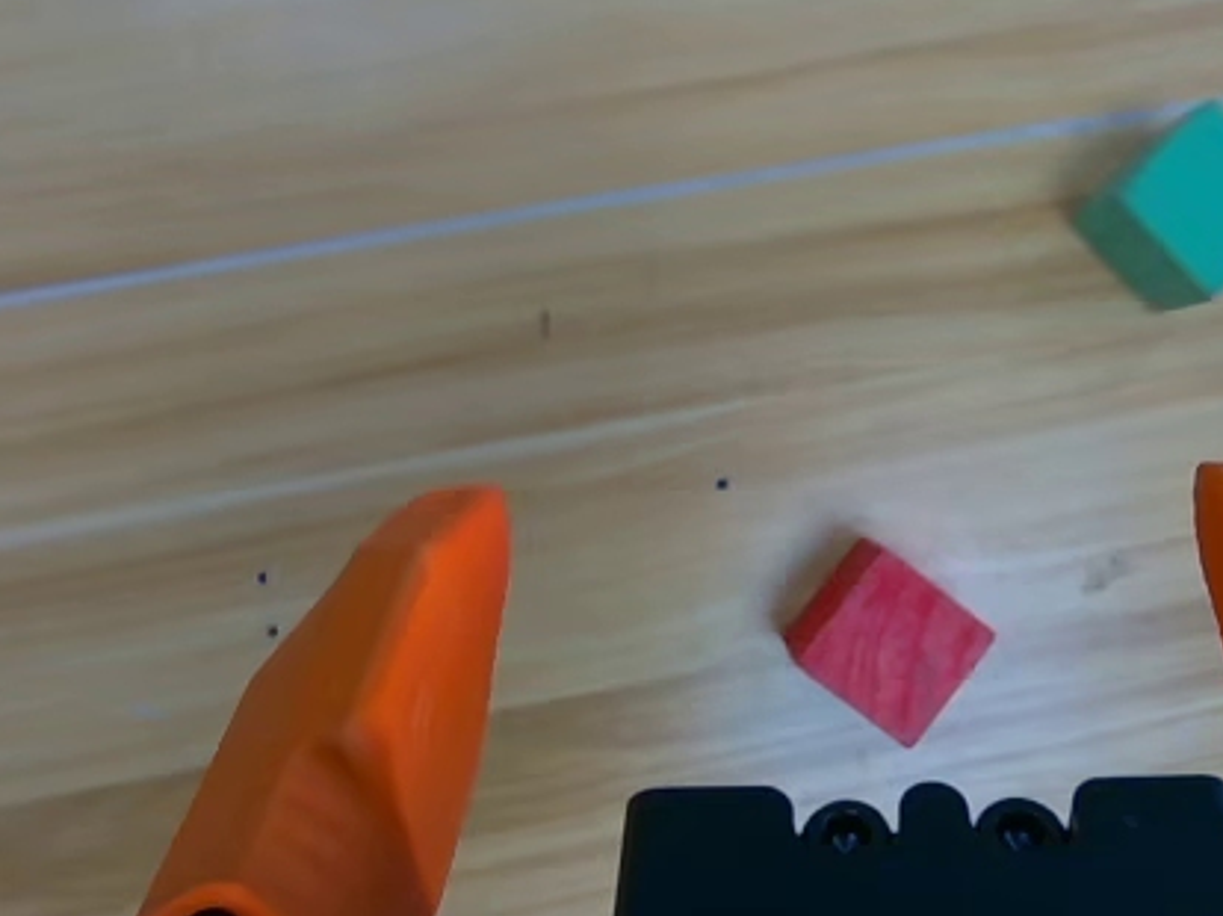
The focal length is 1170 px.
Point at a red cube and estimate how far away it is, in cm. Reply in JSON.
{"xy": [881, 636], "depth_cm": 31.3}
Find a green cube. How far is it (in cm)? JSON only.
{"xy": [1203, 205], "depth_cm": 32.0}
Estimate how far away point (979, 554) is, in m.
0.36
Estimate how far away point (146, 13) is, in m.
0.33
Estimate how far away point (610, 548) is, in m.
0.35
